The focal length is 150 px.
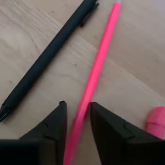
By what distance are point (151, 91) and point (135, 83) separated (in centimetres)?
1.1

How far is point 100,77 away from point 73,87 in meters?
0.02

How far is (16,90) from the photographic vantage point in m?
0.08

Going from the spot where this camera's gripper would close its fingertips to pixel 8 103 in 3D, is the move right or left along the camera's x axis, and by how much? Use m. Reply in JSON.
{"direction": "left", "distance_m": 0.038}

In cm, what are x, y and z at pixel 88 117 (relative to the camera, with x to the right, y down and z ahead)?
(0.3, 2.0, 8.7)

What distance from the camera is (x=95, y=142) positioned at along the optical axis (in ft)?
0.30

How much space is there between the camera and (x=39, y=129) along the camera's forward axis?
6.4 centimetres

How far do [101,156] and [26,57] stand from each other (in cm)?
7.3

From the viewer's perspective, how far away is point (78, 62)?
92 mm

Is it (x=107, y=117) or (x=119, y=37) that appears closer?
(x=107, y=117)

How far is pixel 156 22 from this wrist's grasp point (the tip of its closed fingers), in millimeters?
83

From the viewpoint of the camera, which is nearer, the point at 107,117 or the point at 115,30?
the point at 107,117

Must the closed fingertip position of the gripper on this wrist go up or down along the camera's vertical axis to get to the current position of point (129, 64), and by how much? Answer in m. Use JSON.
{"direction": "up", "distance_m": 0.031}

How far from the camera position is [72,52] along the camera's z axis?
93mm

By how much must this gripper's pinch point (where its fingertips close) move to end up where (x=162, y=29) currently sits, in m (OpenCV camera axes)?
(0.059, -0.057, 0.002)

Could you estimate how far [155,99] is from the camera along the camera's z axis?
0.323 ft

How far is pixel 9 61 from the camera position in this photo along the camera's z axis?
0.09m

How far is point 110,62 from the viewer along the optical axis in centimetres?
9.9

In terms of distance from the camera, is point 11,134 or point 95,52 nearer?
point 11,134

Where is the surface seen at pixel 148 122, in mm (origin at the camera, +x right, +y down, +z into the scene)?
(39, 24, 94)

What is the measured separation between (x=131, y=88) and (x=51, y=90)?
5.0 cm

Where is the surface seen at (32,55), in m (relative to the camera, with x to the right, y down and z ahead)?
(-0.031, -0.017, 0.088)

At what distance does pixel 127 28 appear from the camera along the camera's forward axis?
10.7 centimetres

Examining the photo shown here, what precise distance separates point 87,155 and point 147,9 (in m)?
0.11

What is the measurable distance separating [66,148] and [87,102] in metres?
0.03
